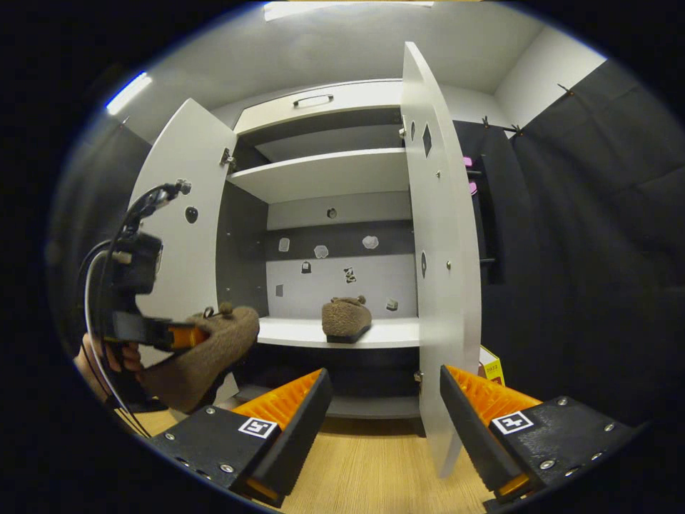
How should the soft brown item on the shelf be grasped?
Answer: Gently, by its sides
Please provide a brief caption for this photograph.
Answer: Robotic grippers facing an open white cabinet
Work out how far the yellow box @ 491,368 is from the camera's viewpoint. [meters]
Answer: Roughly 0.359 m.
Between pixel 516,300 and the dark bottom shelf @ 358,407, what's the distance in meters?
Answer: Roughly 0.692 m.
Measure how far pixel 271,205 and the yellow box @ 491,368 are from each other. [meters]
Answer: Roughly 0.876 m.
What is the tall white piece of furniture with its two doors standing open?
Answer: A cabinet
